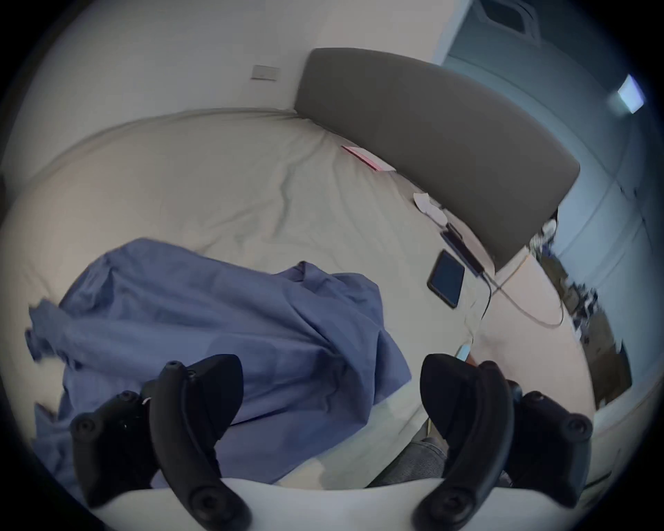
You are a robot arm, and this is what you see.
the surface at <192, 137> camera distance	38.0 cm
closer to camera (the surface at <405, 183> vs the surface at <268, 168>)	The surface at <268, 168>
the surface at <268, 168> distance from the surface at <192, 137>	30.2 cm
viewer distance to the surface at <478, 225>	56.5 cm
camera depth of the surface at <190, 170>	29.2 cm
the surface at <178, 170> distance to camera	28.1 cm
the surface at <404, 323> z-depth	25.8 cm
